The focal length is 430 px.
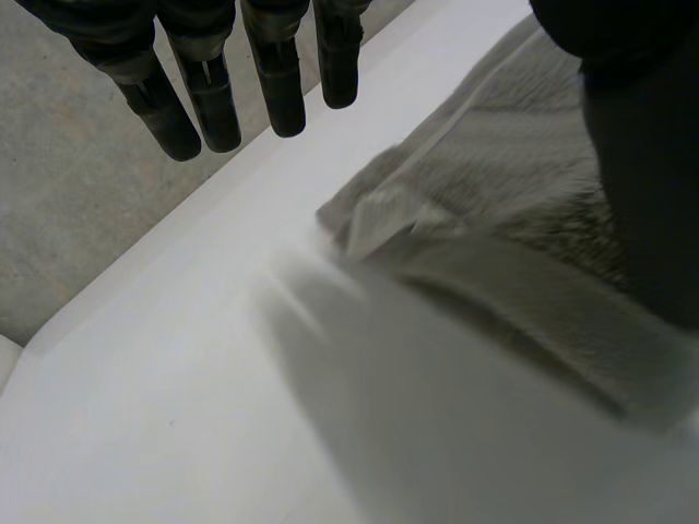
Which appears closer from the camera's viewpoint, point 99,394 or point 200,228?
point 99,394

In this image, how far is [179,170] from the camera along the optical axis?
0.60 meters

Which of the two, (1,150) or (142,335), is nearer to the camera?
(142,335)

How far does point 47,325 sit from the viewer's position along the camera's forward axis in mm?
557

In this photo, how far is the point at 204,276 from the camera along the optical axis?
1.080ft

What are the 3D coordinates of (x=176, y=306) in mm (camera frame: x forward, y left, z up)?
(319, 130, -30)

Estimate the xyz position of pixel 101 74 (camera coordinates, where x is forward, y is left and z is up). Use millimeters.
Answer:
(524, 308, 236)

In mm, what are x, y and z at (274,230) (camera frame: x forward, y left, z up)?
(314, 55, 25)

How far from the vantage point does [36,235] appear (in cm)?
54.6

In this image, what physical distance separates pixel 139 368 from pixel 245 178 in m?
0.26

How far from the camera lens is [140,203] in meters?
0.59

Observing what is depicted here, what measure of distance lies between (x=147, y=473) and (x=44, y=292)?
49.5 cm

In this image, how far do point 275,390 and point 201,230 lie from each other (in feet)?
0.94

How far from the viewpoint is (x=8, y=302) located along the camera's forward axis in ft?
1.82

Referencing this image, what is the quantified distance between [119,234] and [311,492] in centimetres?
55.4

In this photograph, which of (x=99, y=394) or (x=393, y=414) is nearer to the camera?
(x=393, y=414)

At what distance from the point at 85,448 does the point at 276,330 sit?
139 millimetres

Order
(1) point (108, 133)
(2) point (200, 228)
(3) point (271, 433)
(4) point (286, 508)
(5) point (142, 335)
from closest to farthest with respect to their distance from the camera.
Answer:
1. (4) point (286, 508)
2. (3) point (271, 433)
3. (5) point (142, 335)
4. (2) point (200, 228)
5. (1) point (108, 133)

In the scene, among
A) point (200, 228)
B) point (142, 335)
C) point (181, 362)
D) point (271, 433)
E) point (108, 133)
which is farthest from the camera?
point (108, 133)

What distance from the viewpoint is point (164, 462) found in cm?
19.3

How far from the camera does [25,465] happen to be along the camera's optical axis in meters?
0.28

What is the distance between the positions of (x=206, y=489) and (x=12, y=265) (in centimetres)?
54.2

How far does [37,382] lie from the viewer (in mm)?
399
